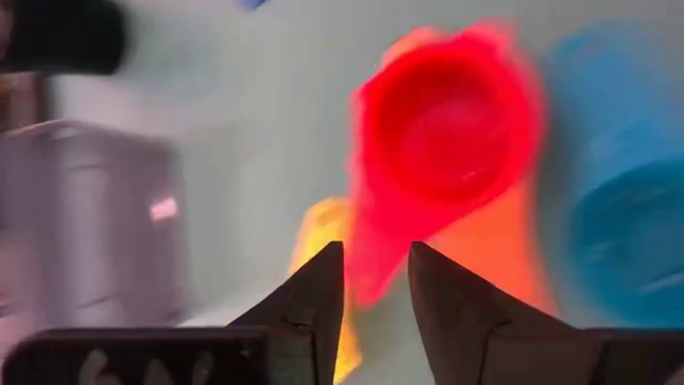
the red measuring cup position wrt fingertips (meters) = right 0.04; up 0.04; forward 0.07
